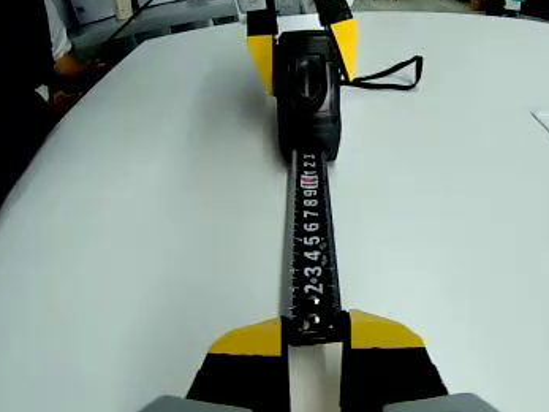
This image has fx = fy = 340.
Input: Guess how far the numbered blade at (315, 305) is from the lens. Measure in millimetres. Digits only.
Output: 126
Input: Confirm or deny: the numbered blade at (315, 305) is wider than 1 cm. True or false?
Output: true
